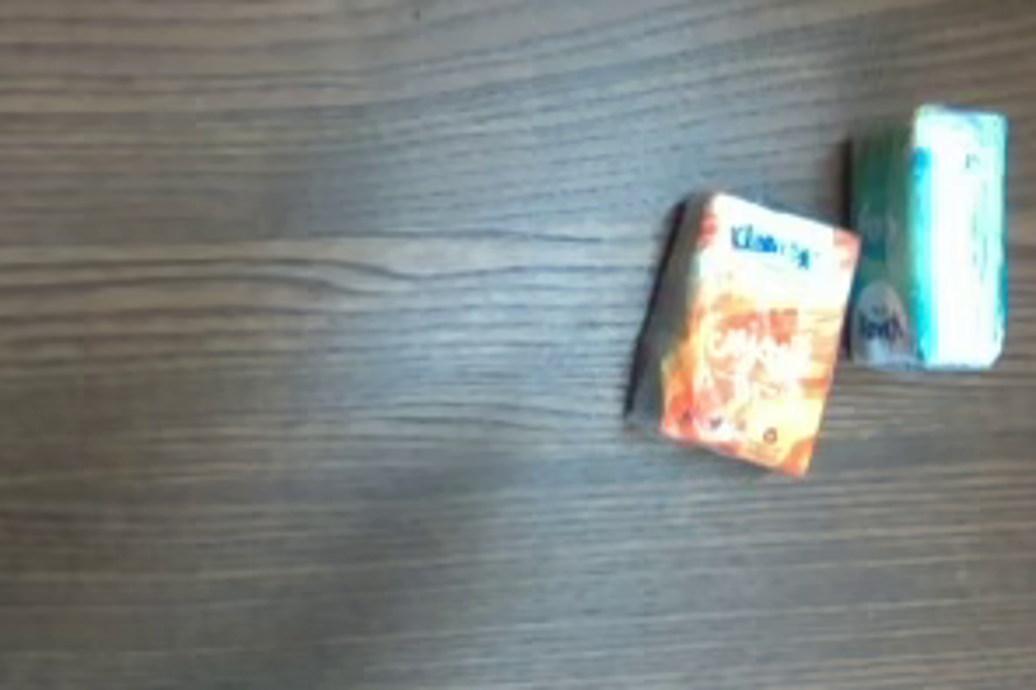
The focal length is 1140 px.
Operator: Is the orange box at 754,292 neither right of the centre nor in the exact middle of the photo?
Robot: No
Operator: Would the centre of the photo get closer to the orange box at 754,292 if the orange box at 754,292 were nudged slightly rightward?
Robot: No
